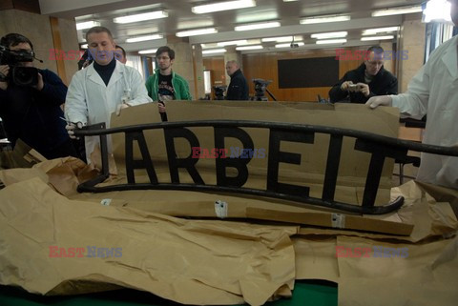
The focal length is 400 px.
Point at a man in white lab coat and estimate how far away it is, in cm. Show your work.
Position in the image: (101, 87)
Opposite edges: (88, 162), (111, 33)
Size in pixels = √((111 - 88)² + (162 - 33)²) = 131 px
True size ≈ 102.0 cm
Depth = focal length · true size / size in pixels = 400 · 102.0 / 131 = 311.5 cm
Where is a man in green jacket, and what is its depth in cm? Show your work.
Position in the image: (166, 81)
Opposite edges: (163, 46), (166, 120)
Size in pixels = √((166 - 163)² + (120 - 46)²) = 74 px
True size ≈ 80.5 cm
Depth = focal length · true size / size in pixels = 400 · 80.5 / 74 = 435.1 cm
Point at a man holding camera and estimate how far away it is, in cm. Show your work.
Position in the image: (365, 80)
Opposite edges: (331, 101), (385, 70)
Size in pixels = √((385 - 331)² + (101 - 70)²) = 62 px
True size ≈ 58.8 cm
Depth = focal length · true size / size in pixels = 400 · 58.8 / 62 = 379.4 cm
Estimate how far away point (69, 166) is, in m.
2.519
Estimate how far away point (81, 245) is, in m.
1.981
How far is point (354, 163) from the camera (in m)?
2.133
